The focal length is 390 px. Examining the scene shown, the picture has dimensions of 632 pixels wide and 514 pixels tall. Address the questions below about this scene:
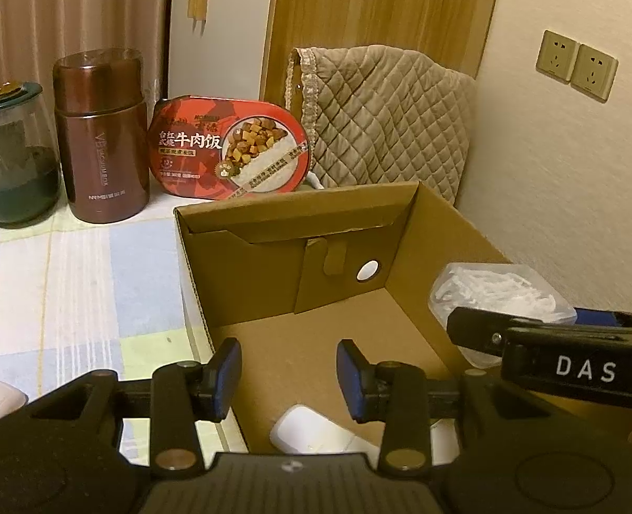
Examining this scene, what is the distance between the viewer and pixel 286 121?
1.511ft

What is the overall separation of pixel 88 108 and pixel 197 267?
0.763 ft

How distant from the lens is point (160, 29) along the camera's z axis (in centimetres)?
104.7

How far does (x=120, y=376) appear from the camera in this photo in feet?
0.918

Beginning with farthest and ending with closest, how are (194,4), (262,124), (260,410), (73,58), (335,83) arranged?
(194,4) → (335,83) → (262,124) → (73,58) → (260,410)

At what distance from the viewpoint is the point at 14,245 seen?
36.0cm

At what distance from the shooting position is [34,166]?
0.366 m

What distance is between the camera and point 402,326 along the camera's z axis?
1.232 ft

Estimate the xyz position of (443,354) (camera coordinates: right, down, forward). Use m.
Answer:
(0.120, 0.091, 0.346)

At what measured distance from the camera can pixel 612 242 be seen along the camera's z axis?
58.5cm

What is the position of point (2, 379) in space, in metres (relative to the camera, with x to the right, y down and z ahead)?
(-0.262, 0.106, 0.241)

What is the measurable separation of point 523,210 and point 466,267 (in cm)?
66.3

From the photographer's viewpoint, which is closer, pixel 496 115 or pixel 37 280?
pixel 37 280

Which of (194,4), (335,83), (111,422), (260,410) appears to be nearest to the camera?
(111,422)

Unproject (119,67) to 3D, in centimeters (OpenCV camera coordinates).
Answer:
(-20.4, -20.0, 34.1)

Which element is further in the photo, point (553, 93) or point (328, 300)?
point (553, 93)

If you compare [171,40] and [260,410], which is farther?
[171,40]

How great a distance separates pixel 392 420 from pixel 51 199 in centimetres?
49.5

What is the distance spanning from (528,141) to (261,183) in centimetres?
57.3

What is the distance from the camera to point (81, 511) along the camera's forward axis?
4.1 cm

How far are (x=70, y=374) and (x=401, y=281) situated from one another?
0.319 m

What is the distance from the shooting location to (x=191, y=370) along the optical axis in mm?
104

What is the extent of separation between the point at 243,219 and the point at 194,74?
2.567ft
